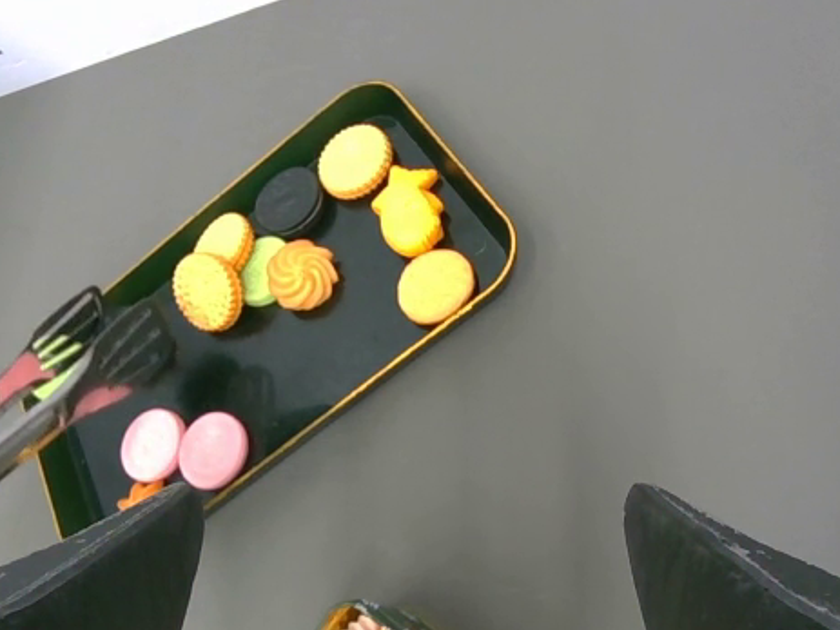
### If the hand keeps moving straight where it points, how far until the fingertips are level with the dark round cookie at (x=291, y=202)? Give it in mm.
Approximately 301 millimetres.

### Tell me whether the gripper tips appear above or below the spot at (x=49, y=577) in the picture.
The gripper tips appear above the spot at (x=49, y=577) in the picture.

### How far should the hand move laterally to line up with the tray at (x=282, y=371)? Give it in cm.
From here, 8.2 centimetres to the left.

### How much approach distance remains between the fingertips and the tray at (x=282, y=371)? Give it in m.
I'd say 0.203 metres.

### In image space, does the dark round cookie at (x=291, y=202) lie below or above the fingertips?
In the image, the dark round cookie at (x=291, y=202) is above the fingertips.

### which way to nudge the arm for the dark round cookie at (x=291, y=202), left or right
left

